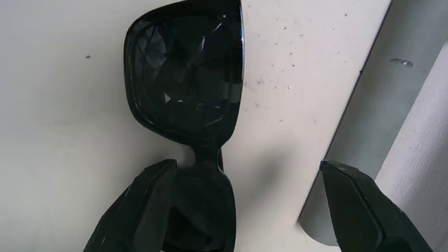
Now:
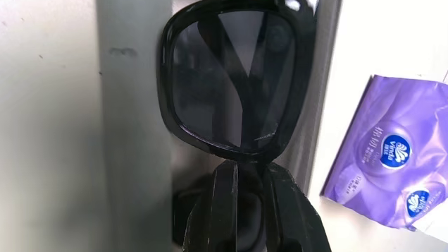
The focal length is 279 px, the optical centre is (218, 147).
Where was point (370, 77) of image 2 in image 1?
out of view
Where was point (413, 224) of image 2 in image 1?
out of view
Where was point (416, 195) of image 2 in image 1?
out of view
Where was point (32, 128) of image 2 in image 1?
[317, 95]
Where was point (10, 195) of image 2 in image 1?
[287, 132]
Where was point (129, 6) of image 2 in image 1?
[423, 36]
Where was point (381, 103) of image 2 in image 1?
out of view
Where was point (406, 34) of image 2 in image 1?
out of view
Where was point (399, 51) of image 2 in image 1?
out of view
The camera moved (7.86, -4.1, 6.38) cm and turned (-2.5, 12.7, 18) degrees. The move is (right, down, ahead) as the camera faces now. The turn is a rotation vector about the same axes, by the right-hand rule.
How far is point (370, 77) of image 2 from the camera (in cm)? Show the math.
In image 1: out of view, so can't triangulate
Depth by eye ≈ 24.6 cm
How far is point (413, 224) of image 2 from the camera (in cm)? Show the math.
In image 1: out of view, so can't triangulate
Depth by eye ≈ 23.2 cm
